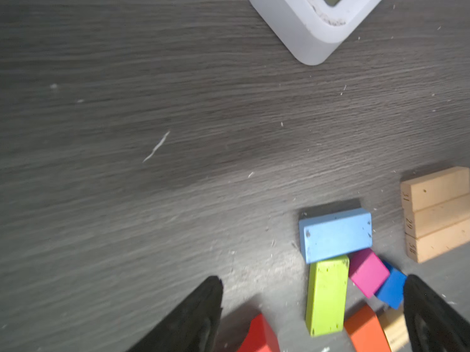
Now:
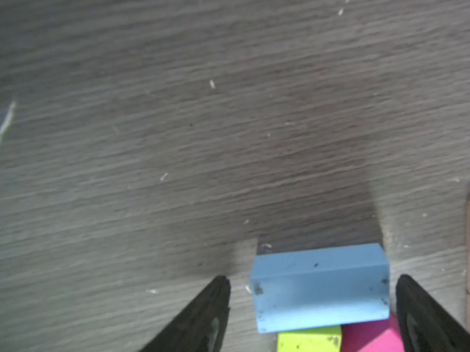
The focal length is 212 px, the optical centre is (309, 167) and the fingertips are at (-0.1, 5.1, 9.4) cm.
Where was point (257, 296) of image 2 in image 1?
[307, 238]
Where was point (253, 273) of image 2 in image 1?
[303, 226]
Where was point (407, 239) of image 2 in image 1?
[375, 204]
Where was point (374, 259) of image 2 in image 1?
[363, 212]
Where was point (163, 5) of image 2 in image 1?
[261, 86]
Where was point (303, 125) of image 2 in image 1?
[325, 145]
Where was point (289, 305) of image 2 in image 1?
[323, 242]
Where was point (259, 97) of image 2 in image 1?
[304, 130]
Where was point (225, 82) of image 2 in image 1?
[288, 123]
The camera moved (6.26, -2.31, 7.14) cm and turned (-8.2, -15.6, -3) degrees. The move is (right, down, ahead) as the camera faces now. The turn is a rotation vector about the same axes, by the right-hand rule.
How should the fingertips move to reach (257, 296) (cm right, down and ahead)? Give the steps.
Same point in image 1: (307, 238)
Lens distortion: small
Corrected for the turn = (307, 238) rotated by (8.2, 15.6, 3) degrees = (362, 208)
Disparity in x = 362 - 257 = 105 px
Pixels from centre = 362 - 309 = 53 px
Depth = (focal length * move right - pixels from centre * move ahead) / disparity = (212 * 6.26 - 53 * 7.14) / 105 = (1327.12 - 378.42) / 105 = 948.7 / 105 = 9.0 cm
Right of the camera ≈ -2.2 cm
Down from the camera ≈ 5.2 cm
Offset = (right, down, depth) - fingertips = (-2.2, 5.2, 9.0) - (-0.1, 5.1, 9.4) = (-2.1, 0.1, -0.4) cm
Between the fingers? maybe
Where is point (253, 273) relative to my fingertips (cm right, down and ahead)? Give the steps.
Same point in image 1: (303, 226)
Lens distortion: small
Corrected for the turn = (303, 226) rotated by (8.2, 15.6, 3) degrees = (359, 196)
Disparity in x = 359 - 253 = 106 px
Pixels from centre = 359 - 309 = 50 px
Depth = (focal length * move right - pixels from centre * move ahead) / disparity = (212 * 6.26 - 50 * 7.14) / 106 = (1327.12 - 357) / 106 = 970.12 / 106 = 9.2 cm
Right of the camera ≈ -2.4 cm
Down from the camera ≈ 4.3 cm
Offset = (right, down, depth) - fingertips = (-2.4, 4.3, 9.2) - (-0.1, 5.1, 9.4) = (-2.3, -0.8, -0.2) cm
Between the fingers? maybe
